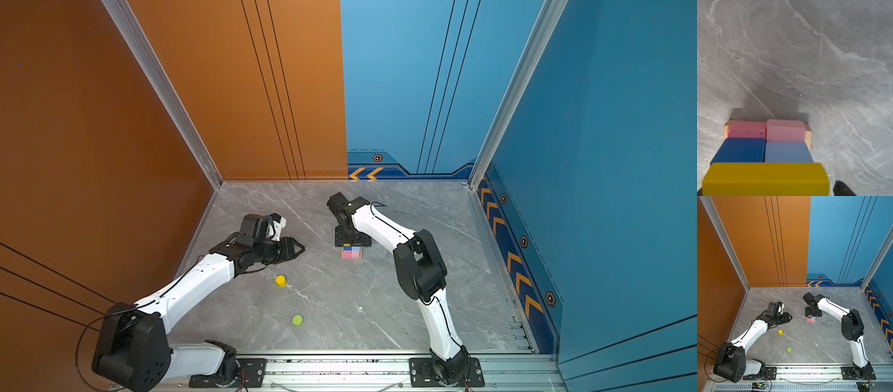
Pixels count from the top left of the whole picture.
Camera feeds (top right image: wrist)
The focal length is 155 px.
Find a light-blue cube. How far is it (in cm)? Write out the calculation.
Pixel: (786, 155)
Edge pixels: (765, 152), (809, 152)
Apparent size = 809 - 765 = 44 px
Physical size ~ 3.0 cm
Distance = focal length * physical size / apparent size = 155 * 3.0 / 44 = 10.6 cm
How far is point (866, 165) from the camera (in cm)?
15.4
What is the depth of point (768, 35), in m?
0.13
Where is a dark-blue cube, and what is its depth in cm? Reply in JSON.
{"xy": [739, 150], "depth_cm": 10.0}
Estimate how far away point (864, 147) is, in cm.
15.0
